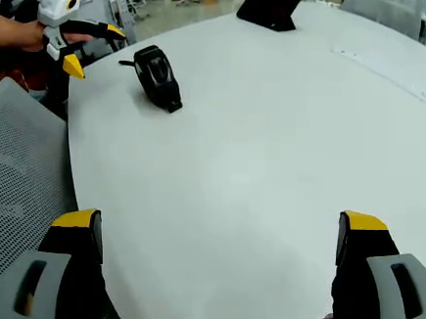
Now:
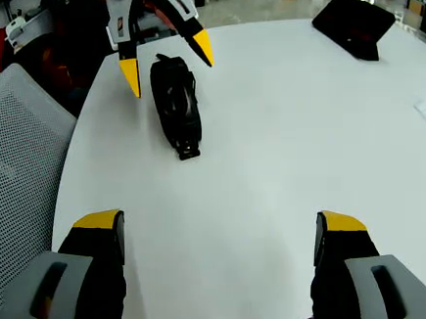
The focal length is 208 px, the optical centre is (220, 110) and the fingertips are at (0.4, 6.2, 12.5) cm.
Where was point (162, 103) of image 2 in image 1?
[149, 73]
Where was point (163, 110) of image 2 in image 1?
[150, 80]
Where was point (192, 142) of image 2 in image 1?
[175, 98]
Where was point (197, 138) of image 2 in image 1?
[177, 95]
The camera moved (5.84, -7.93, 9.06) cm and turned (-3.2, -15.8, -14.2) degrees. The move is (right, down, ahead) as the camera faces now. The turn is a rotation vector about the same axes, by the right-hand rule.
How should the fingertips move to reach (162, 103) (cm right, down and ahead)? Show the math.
In image 1: (149, 73)
Lens distortion: small
Without the rotation = (149, 73) rotated by (3.2, 15.8, 14.2) degrees = (220, 54)
Shift in x = 220 - 162 = 58 px
Pixels from centre = 220 - 220 = 0 px
Depth = (focal length * move right - pixels from centre * move ahead) / shift = (208 * 5.84 - 0 * 9.06) / 58 = (1214.72 - 0) / 58 = 1214.72 / 58 = 20.9 cm
Right of the camera ~ -6.0 cm
Down from the camera ~ -0.8 cm
Offset = (right, down, depth) - fingertips = (-6.0, -0.8, 20.9) - (0.4, 6.2, 12.5) = (-6.4, -7.0, 8.4) cm
Between the fingers? no
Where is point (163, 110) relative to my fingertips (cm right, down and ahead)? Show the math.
In image 1: (150, 80)
Lens distortion: small
Without the rotation = (150, 80) rotated by (3.2, 15.8, 14.2) degrees = (219, 61)
Shift in x = 219 - 163 = 56 px
Pixels from centre = 219 - 220 = -1 px
Depth = (focal length * move right - pixels from centre * move ahead) / shift = (208 * 5.84 - (-1) * 9.06) / 56 = (1214.72 - (-9.06)) / 56 = 1223.78 / 56 = 21.9 cm
Right of the camera ~ -6.2 cm
Down from the camera ~ -0.1 cm
Offset = (right, down, depth) - fingertips = (-6.2, -0.1, 21.9) - (0.4, 6.2, 12.5) = (-6.6, -6.3, 9.4) cm
Between the fingers? no
